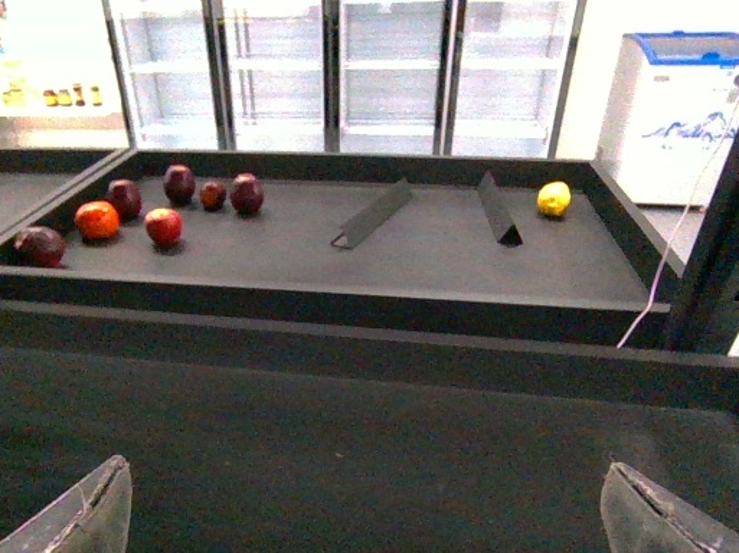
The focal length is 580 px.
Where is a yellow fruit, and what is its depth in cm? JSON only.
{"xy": [552, 199], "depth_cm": 125.4}
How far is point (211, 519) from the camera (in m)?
0.613
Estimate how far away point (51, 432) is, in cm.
73.4
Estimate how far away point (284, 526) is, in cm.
60.4
